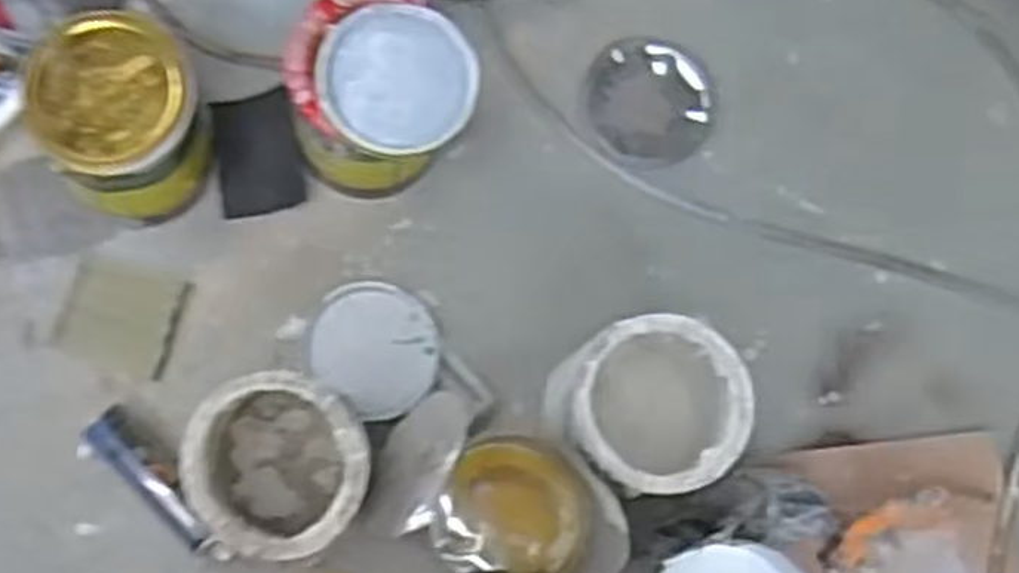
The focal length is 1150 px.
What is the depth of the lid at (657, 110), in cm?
132.4
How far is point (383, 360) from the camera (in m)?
1.24
